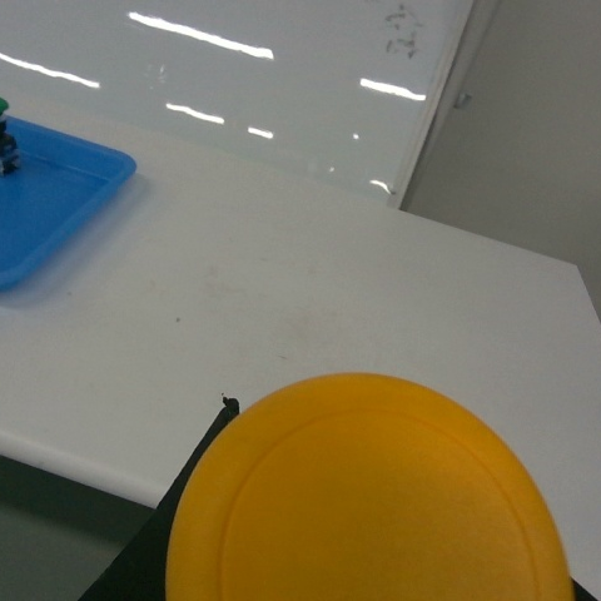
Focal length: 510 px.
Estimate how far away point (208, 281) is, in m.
0.505
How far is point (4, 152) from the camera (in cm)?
53.8
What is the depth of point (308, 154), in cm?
70.4
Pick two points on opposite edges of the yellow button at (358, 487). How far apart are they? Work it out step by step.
Real size ≈ 5.0 cm
Endpoints: (187, 487), (536, 487)
Size in the image = 536 - 187 = 349 px
